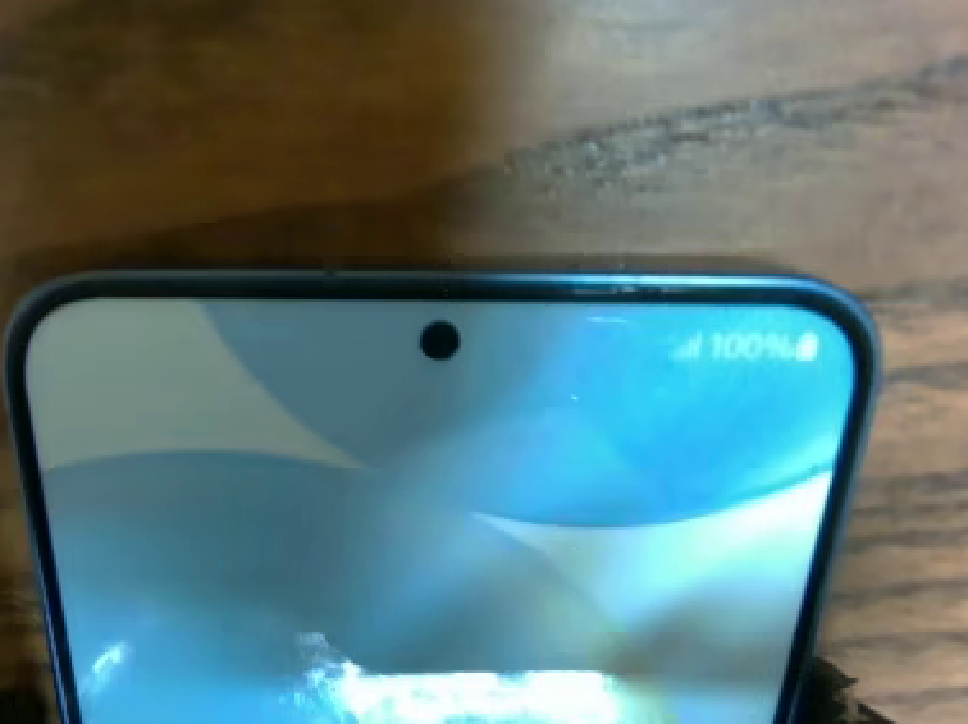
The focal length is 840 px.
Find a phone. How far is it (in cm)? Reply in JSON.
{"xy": [436, 500], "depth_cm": 7.8}
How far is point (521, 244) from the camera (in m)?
0.077
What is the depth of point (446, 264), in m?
0.078
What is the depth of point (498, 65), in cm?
7.2
